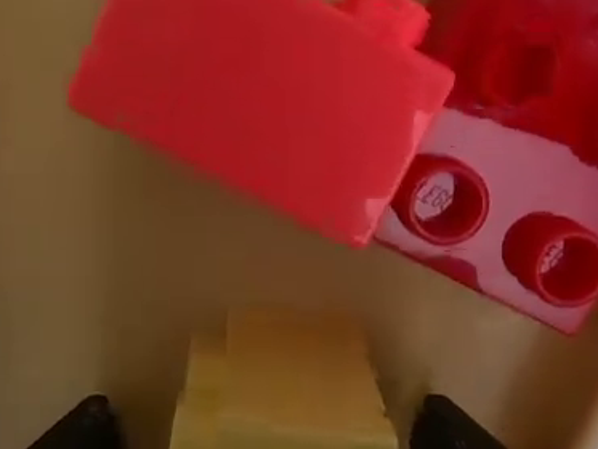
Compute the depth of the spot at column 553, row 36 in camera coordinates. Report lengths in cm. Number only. 7
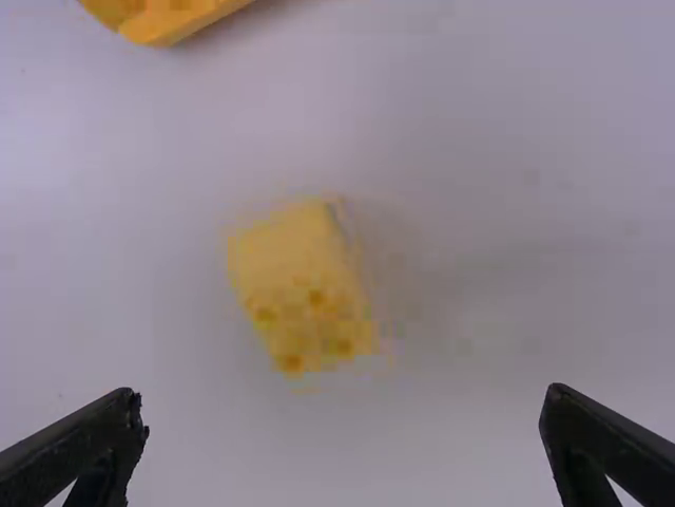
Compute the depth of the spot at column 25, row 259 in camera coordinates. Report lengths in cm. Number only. 15
